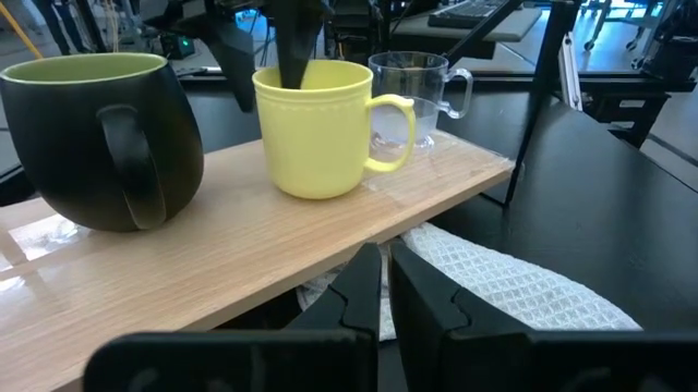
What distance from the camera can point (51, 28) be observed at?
11.596 feet

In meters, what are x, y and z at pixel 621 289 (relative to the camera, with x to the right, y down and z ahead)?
(0.198, 0.066, 0.257)

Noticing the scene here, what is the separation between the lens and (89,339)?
0.181 metres

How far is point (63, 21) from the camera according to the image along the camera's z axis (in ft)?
11.845

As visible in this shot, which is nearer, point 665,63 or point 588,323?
point 588,323

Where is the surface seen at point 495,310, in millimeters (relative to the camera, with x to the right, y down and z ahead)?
(26, 20, 65)

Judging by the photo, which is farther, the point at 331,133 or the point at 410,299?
the point at 331,133

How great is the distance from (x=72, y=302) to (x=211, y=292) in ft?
0.258

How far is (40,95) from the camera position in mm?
188

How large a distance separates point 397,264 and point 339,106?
0.161 meters

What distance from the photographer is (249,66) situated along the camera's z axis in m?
0.290

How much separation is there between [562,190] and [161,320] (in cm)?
38.0

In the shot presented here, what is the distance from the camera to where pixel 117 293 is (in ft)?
0.678

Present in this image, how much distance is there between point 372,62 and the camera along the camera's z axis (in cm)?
31.8

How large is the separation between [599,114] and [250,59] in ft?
2.354

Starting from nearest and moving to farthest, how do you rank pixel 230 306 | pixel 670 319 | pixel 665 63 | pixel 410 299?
pixel 410 299 < pixel 230 306 < pixel 670 319 < pixel 665 63

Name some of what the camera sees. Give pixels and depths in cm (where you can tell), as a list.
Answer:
- cloth (513, 285): 23.5 cm
- cup (418, 97)
- board (262, 254): 23.4 cm
- mug (100, 142): 19.6 cm

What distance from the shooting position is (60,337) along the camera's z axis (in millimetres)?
183
